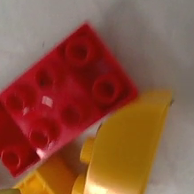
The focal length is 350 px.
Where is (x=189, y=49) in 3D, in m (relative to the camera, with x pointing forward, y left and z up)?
(0.131, -0.035, 0.018)

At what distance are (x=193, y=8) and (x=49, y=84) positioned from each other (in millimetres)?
61

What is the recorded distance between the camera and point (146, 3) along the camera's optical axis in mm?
132

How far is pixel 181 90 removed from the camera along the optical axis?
5.31 inches

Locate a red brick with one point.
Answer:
(57,97)

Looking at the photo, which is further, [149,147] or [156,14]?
[156,14]

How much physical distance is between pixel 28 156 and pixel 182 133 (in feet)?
0.202

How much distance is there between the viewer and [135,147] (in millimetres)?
112

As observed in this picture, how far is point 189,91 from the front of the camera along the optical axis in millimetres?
134

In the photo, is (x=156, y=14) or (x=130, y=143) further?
(x=156, y=14)

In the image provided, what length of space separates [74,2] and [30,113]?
4.9cm

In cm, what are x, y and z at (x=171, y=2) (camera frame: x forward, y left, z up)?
(12.9, -2.8, 3.6)

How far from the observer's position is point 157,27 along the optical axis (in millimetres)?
133

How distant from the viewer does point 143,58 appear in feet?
0.450

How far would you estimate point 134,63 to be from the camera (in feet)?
0.454

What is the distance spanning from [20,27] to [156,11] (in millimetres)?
59

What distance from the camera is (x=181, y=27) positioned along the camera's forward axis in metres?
0.130
